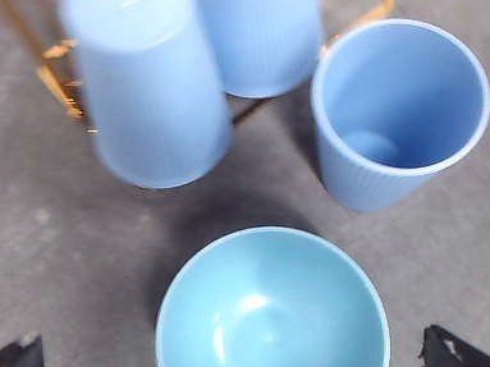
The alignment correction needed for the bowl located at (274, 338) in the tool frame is 2.3 centimetres to the right and 12.5 centimetres down.
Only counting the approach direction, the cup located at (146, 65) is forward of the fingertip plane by 16.0 centimetres.
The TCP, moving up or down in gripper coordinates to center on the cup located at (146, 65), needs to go 4.0 centimetres up.
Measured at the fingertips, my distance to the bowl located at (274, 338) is 23.3 centimetres.
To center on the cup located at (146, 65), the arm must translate left.
